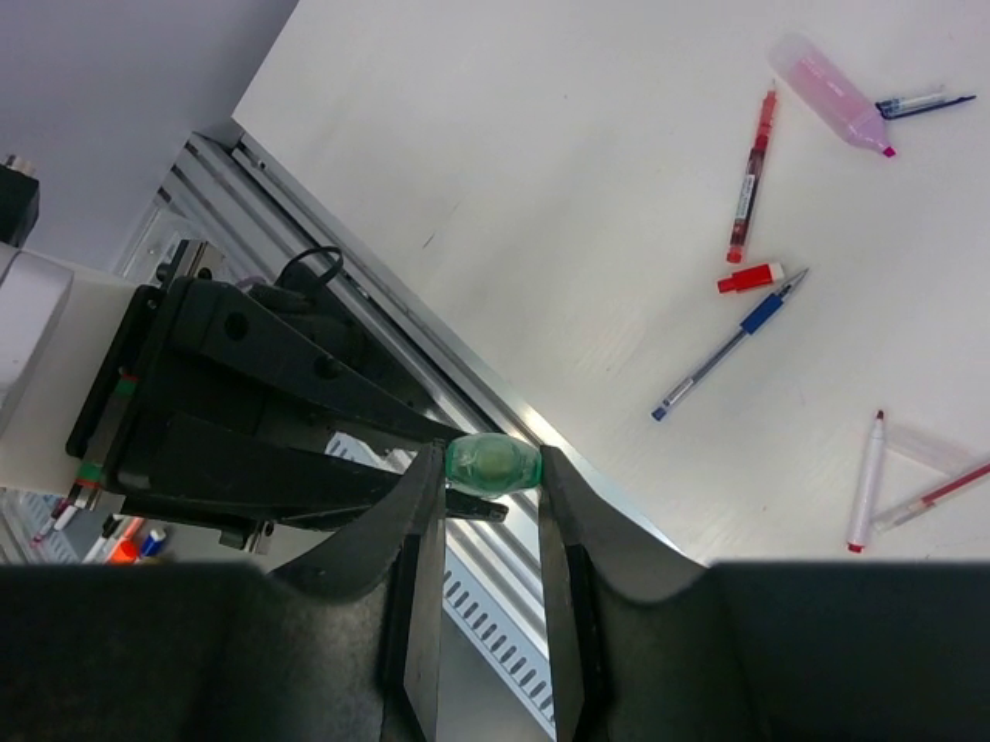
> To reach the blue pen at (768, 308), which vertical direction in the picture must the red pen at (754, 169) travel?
down
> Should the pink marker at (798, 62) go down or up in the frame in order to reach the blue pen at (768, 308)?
down
